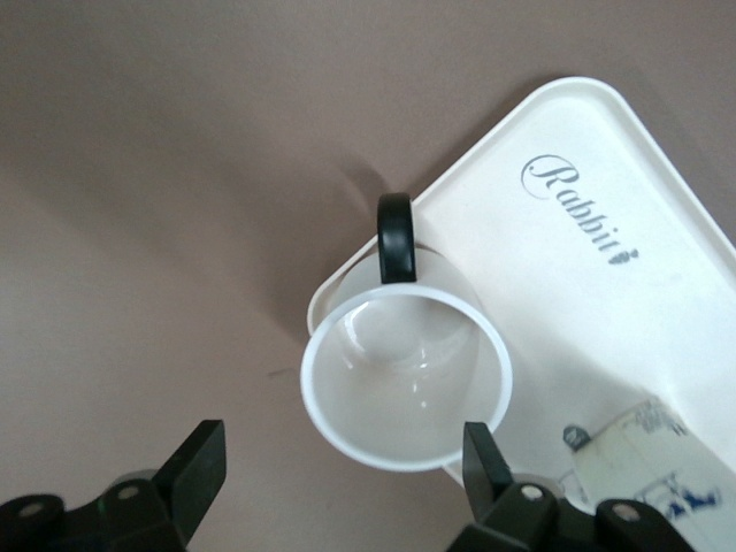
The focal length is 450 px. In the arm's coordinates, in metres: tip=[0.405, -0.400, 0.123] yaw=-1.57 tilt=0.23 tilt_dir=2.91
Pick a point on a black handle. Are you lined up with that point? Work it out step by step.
Black handle: pixel (395, 206)
Spot straight below the gripper: (365, 319)
Offset right in the image ~ 0.019 m
Offset up in the image ~ 0.081 m
Image right, in the arm's axes = (cos(yaw), sin(yaw)) = (cos(-1.57), sin(-1.57)) = (0.001, -1.000)
Image up, in the arm's axes = (-sin(yaw), cos(yaw)) = (1.000, 0.001)
Move = offset right * image right + offset up * image up = 0.019 * (0.001, -1.000) + 0.081 * (1.000, 0.001) = (0.081, -0.019) m
Target = tip + move = (0.405, -0.400) + (0.081, -0.019) = (0.486, -0.419) m
Length of the move = sqrt(0.081**2 + (-0.019)**2) = 0.083 m
Lined up (within 0.02 m)? 0.083 >= 0.02, so no
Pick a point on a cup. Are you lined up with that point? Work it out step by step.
Cup: pixel (405, 362)
Spot straight below the gripper: (365, 319)
Offset right in the image ~ 0.025 m
Offset up in the image ~ -0.027 m
Image right, in the arm's axes = (cos(yaw), sin(yaw)) = (cos(-1.57), sin(-1.57)) = (0.001, -1.000)
Image up, in the arm's axes = (-sin(yaw), cos(yaw)) = (1.000, 0.001)
Move = offset right * image right + offset up * image up = 0.025 * (0.001, -1.000) + (-0.027) * (1.000, 0.001) = (-0.027, -0.025) m
Target = tip + move = (0.405, -0.400) + (-0.027, -0.025) = (0.378, -0.425) m
Length of the move = sqrt((-0.027)**2 + (-0.025)**2) = 0.037 m
Lined up (within 0.02 m)? 0.037 >= 0.02, so no
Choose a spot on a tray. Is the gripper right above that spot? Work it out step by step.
Tray: pixel (599, 265)
Spot straight below the gripper: (365, 319)
Offset right in the image ~ 0.141 m
Offset up in the image ~ 0.036 m
Image right, in the arm's axes = (cos(yaw), sin(yaw)) = (cos(-1.57), sin(-1.57)) = (0.001, -1.000)
Image up, in the arm's axes = (-sin(yaw), cos(yaw)) = (1.000, 0.001)
Move = offset right * image right + offset up * image up = 0.141 * (0.001, -1.000) + 0.036 * (1.000, 0.001) = (0.036, -0.141) m
Target = tip + move = (0.405, -0.400) + (0.036, -0.141) = (0.441, -0.541) m
Length of the move = sqrt(0.036**2 + (-0.141)**2) = 0.146 m
Lined up (within 0.02 m)? 0.146 >= 0.02, so no
